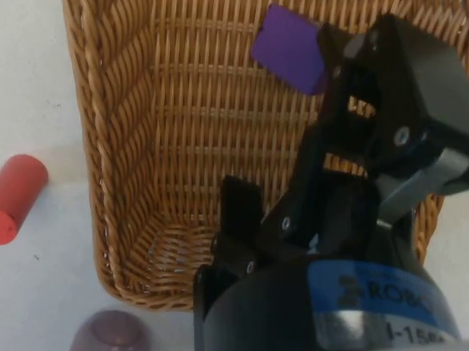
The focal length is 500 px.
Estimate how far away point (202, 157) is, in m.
0.316
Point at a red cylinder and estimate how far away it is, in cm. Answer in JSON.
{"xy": [7, 200], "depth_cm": 30.2}
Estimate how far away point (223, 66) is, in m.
0.285
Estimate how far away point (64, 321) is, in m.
0.438
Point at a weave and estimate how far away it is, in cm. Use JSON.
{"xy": [193, 130], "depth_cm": 30.7}
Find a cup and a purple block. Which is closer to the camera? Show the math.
Cup: at (105, 344), depth ≈ 39.9 cm
Purple block: at (287, 47), depth ≈ 25.4 cm
Comparison: 25.4 < 39.9
Closer: purple block
